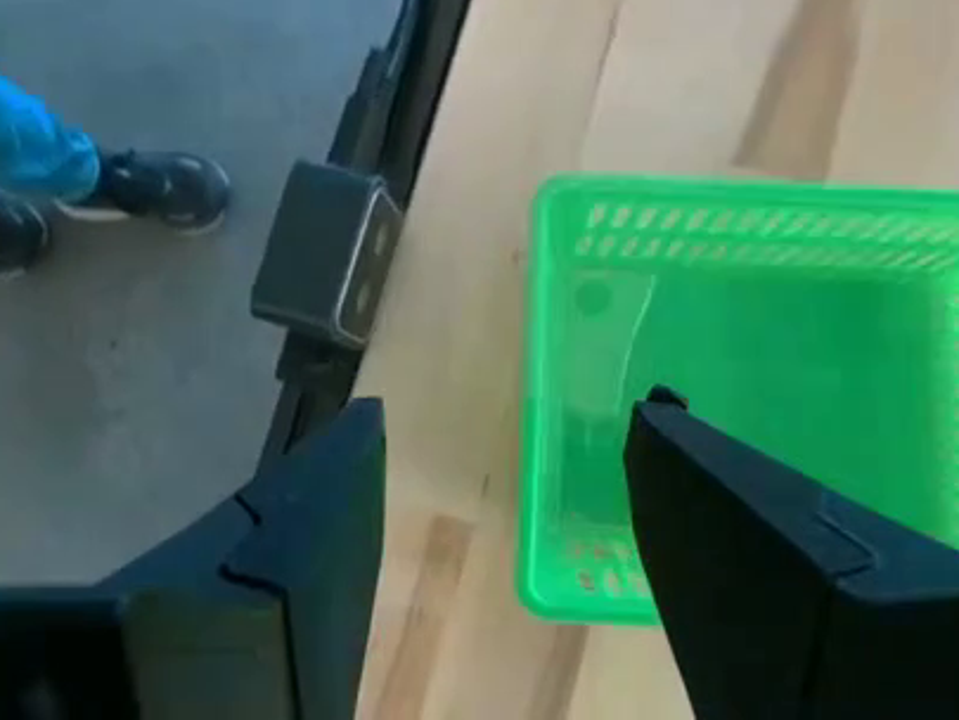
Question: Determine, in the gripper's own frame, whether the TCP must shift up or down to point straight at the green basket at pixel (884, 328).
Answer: down

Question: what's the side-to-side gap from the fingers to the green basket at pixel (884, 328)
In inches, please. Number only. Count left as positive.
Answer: -5.4

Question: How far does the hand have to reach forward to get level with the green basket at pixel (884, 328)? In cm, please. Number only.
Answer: 13.7

